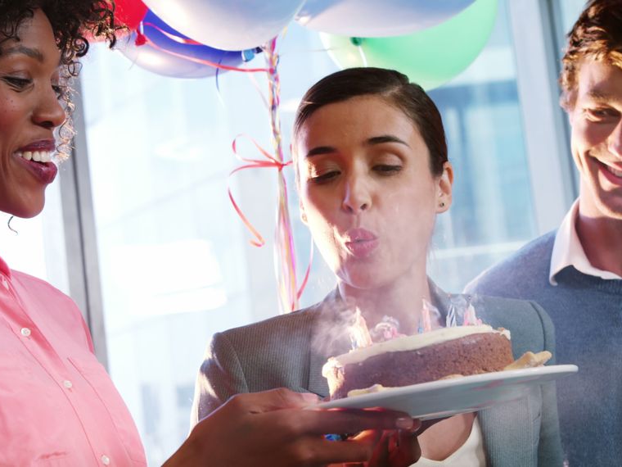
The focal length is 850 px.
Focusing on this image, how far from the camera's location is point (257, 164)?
249 centimetres

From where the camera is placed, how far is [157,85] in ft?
15.7

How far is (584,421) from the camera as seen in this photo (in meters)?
2.11

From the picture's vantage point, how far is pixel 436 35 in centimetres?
268

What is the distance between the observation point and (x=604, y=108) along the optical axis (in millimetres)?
2193

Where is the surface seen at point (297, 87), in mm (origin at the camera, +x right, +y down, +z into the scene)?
(-72, -778, 4548)

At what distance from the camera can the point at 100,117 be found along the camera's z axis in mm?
4677

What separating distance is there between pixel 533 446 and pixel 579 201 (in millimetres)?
819

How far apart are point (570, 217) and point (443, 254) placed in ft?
6.68

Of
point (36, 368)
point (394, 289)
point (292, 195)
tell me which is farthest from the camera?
point (292, 195)

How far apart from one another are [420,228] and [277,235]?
688 millimetres

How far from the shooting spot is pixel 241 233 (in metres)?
4.73

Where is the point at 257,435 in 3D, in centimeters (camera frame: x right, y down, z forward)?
(-7, 27, 113)

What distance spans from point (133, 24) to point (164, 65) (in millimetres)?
204

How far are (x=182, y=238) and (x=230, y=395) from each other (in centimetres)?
304

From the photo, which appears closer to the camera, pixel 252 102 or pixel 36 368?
pixel 36 368

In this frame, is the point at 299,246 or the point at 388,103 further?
the point at 299,246

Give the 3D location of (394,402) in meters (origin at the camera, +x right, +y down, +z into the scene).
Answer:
(0.11, 0.23, 1.17)

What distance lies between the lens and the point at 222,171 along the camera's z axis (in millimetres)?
4816

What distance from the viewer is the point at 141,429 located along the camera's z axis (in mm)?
4581

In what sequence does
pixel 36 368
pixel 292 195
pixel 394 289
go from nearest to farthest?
pixel 36 368
pixel 394 289
pixel 292 195

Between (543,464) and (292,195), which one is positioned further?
(292,195)

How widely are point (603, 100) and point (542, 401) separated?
78cm
